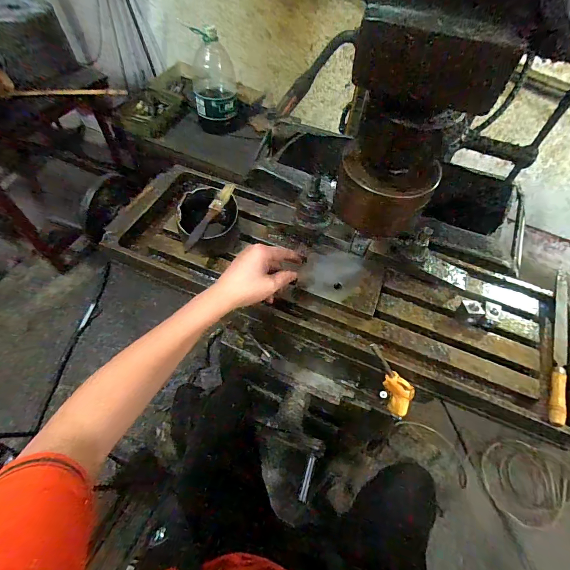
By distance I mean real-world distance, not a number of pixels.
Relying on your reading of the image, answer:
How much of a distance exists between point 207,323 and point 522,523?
56.16 inches

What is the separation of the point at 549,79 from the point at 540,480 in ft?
4.63

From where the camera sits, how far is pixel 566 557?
1.08 metres

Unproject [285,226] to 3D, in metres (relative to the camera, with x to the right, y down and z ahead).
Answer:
(0.000, -0.106, 0.594)

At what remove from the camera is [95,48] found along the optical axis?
1638 millimetres

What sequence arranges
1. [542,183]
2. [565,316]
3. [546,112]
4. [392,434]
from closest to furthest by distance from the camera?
[565,316] → [392,434] → [546,112] → [542,183]

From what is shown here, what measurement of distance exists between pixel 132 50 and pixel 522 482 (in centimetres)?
268.7

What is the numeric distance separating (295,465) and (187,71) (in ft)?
5.24

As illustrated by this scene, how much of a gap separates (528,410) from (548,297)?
21.8 cm

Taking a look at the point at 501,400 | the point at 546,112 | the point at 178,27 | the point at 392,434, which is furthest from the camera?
the point at 178,27

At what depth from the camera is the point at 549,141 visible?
4.228 ft

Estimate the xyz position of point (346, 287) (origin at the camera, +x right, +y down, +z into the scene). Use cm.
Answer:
(9.9, 0.3, 52.4)

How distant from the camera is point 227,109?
4.692 feet

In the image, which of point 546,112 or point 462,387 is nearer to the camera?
point 462,387

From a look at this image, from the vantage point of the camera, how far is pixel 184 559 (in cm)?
51.1

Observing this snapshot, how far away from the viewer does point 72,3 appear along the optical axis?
1487mm

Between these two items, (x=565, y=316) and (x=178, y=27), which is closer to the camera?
(x=565, y=316)

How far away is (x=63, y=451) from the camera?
277 millimetres

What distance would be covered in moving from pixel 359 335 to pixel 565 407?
28.5 centimetres

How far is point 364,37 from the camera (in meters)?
0.44

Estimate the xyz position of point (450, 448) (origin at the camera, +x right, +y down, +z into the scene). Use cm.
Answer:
(58.1, 57.2, 114.6)

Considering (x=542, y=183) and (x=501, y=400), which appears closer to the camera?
(x=501, y=400)

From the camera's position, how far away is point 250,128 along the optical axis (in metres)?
1.51
